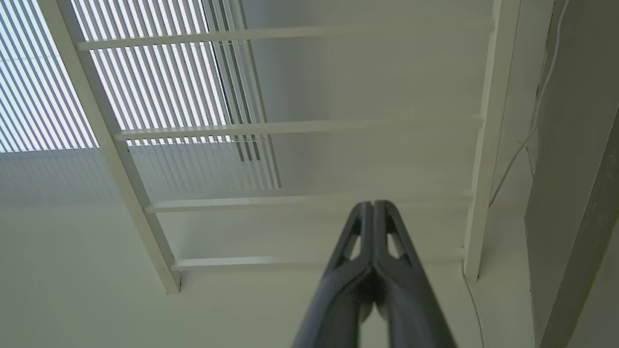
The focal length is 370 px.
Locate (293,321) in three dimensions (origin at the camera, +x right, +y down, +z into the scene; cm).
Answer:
(-4.2, 40.2, 99.1)

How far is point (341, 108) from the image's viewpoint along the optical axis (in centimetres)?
99.9

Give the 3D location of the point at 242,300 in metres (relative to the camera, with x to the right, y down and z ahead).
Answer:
(-0.182, 0.354, 1.035)

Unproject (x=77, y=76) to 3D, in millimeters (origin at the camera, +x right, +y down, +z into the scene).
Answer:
(-459, -193, 789)

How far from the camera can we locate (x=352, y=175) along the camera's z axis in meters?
1.057

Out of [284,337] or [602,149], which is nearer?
[602,149]

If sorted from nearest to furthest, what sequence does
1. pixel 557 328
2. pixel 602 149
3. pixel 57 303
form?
pixel 602 149 → pixel 557 328 → pixel 57 303

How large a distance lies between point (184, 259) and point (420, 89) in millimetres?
809

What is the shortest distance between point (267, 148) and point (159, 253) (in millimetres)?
396

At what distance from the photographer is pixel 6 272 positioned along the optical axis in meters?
1.196

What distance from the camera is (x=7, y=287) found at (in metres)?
1.179

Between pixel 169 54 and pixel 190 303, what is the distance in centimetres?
65.9

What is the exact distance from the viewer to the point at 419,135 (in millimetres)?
976

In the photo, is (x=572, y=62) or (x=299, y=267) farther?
(x=299, y=267)

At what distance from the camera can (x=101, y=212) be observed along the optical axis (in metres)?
1.202

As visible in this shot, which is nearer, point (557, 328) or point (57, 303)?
point (557, 328)

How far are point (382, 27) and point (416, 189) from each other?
52.9 centimetres

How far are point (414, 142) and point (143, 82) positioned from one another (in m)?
0.698

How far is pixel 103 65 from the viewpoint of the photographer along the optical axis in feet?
2.860

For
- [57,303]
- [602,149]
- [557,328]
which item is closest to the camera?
[602,149]

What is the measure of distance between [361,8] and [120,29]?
544 millimetres

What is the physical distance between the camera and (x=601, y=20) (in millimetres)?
561

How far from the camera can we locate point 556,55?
70.1 centimetres
